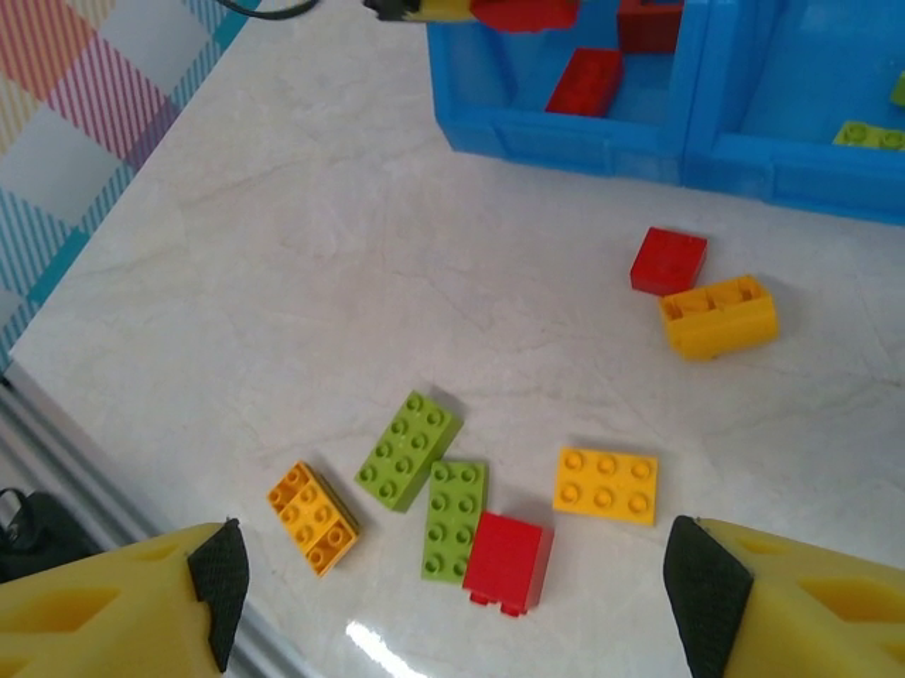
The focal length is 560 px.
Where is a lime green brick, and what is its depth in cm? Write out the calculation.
Location: (422, 430)
Endpoints: (378, 497), (438, 405)
Size in the image = sqrt((438 - 378)^2 + (497 - 405)^2) = 110 px
Physical size ≈ 6.1 cm
Depth = focal length * physical size / size in the image = 560 * 6.1 / 110 = 31.1 cm
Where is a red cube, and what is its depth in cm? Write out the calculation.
Location: (668, 264)
Endpoints: (636, 257), (699, 270)
Size in the image = sqrt((699 - 636)^2 + (270 - 257)^2) = 64 px
Physical size ≈ 3.3 cm
Depth = focal length * physical size / size in the image = 560 * 3.3 / 64 = 28.9 cm
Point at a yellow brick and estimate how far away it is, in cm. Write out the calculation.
Location: (727, 317)
Endpoints: (666, 333), (773, 304)
Size in the image = sqrt((773 - 666)^2 + (333 - 304)^2) = 111 px
Physical size ≈ 5.0 cm
Depth = focal length * physical size / size in the image = 560 * 5.0 / 111 = 25.2 cm
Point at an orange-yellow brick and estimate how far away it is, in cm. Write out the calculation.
Location: (598, 483)
Endpoints: (558, 478), (656, 492)
Size in the image = sqrt((656 - 558)^2 + (492 - 478)^2) = 99 px
Physical size ≈ 4.6 cm
Depth = focal length * physical size / size in the image = 560 * 4.6 / 99 = 26.0 cm
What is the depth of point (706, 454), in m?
0.276
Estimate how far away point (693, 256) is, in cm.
29.5
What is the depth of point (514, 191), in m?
0.375
